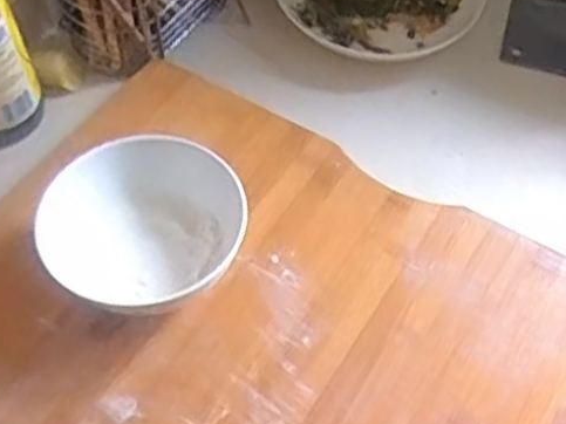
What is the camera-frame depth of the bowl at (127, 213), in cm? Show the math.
Edges: (33, 222), (247, 222)
Physical size across the line of sight ≈ 13.4 cm
Size in pixels = 247 - 33 = 214 px
Focal length ≈ 820 px
Depth = focal length × physical size / size in pixels = 820 × 13.4 / 214 = 51.3 cm
